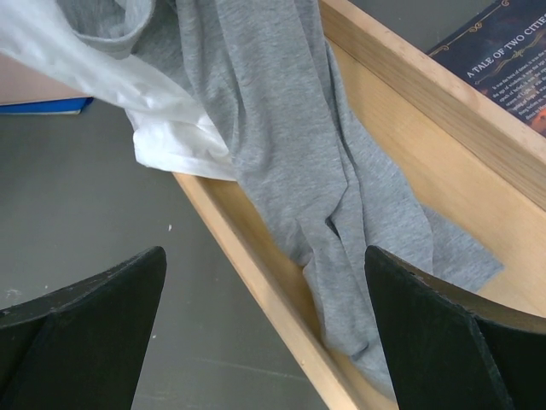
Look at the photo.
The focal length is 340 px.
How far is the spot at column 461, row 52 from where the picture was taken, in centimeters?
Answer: 31.1 centimeters
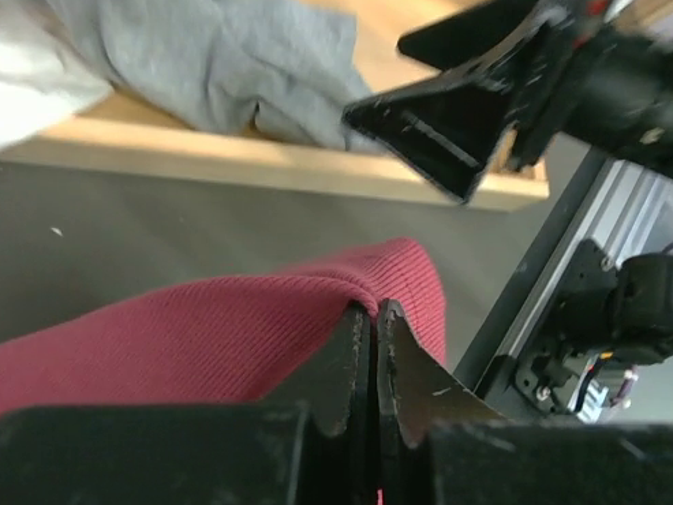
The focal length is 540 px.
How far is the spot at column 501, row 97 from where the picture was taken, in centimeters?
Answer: 22.2 centimeters
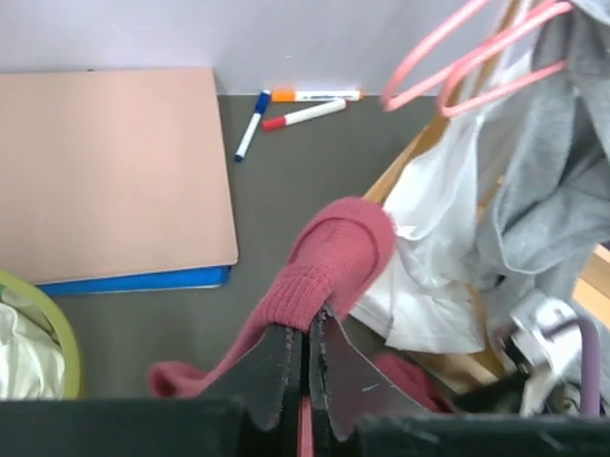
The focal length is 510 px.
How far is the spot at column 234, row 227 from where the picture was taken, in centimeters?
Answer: 54.5 centimeters
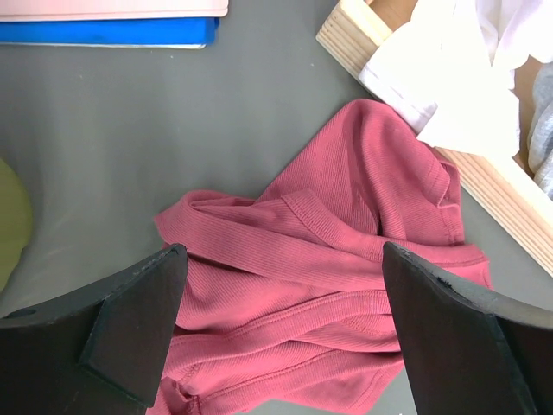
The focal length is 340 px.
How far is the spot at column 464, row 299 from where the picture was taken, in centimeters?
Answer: 8.5 centimeters
